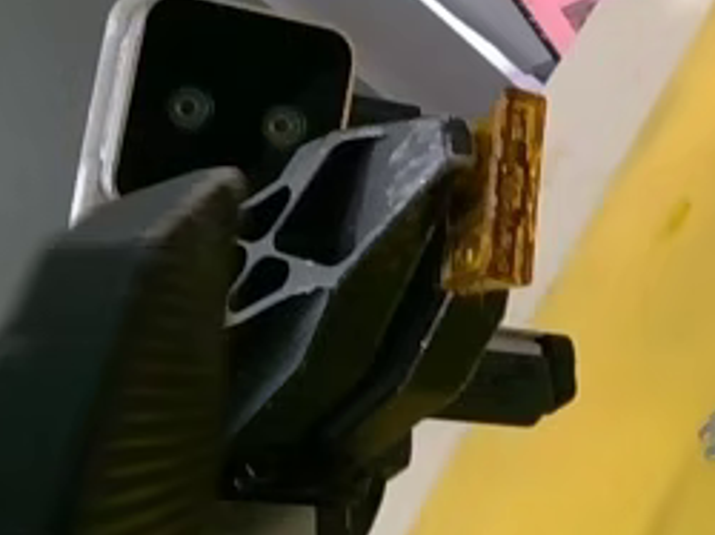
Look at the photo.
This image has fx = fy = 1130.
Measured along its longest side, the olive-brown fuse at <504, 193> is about 0.021 m.
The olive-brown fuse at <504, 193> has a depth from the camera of 0.115 m.
